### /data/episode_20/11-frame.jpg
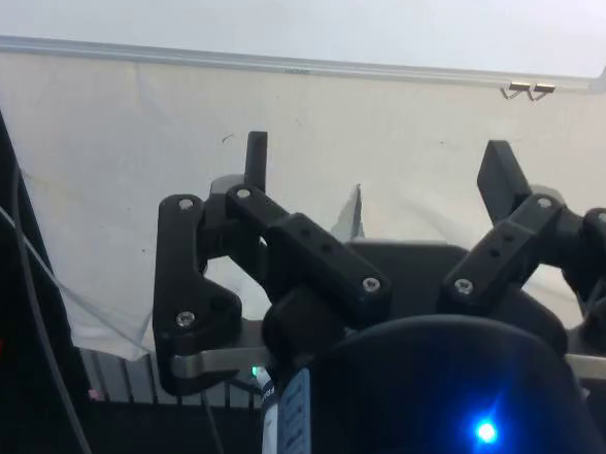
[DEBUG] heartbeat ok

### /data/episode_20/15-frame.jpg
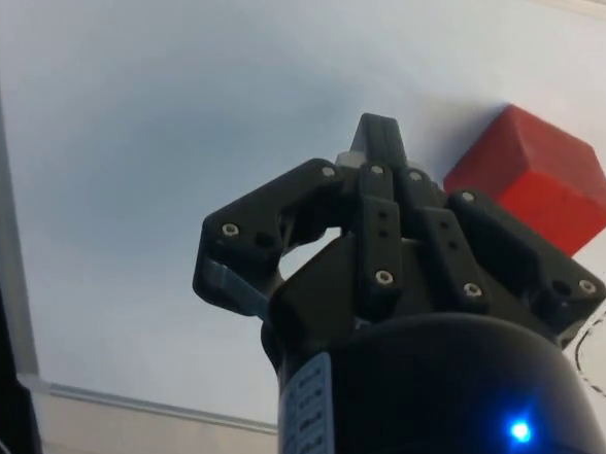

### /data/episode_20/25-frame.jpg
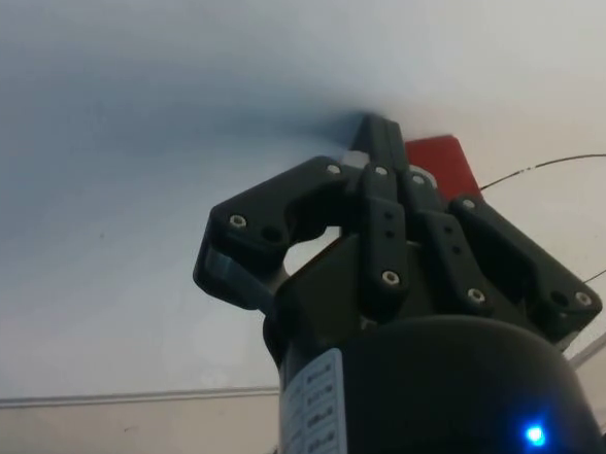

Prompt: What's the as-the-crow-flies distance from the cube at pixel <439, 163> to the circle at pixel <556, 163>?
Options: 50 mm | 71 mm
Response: 71 mm

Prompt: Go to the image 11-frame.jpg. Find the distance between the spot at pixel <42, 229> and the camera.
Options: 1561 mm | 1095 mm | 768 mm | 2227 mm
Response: 768 mm

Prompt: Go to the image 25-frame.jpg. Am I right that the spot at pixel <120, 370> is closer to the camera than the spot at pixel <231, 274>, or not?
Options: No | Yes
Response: No

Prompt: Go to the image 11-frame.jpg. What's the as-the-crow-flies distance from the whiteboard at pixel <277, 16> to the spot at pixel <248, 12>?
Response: 25 mm

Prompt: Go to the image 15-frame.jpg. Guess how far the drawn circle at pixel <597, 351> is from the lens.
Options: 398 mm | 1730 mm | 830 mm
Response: 398 mm

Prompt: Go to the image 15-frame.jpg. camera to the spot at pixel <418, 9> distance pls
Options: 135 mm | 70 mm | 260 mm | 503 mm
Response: 260 mm

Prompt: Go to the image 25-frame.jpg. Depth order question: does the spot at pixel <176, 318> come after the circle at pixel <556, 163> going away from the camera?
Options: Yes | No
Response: Yes

